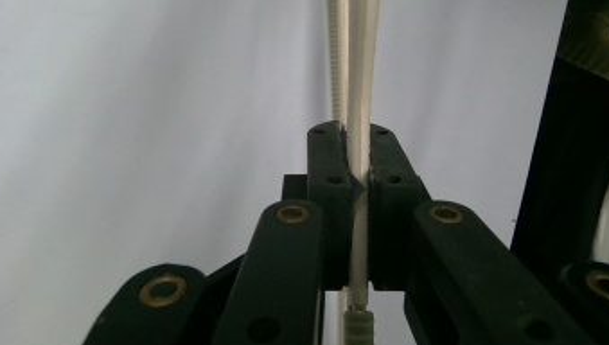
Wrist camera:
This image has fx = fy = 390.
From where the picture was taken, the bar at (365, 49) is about 3.3 in away.
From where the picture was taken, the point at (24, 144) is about 6.3 in away.
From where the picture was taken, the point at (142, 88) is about 6.6 in away.
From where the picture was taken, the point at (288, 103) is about 7.0 in away.
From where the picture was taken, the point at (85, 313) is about 6.0 in away.
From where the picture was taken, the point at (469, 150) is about 7.3 in away.
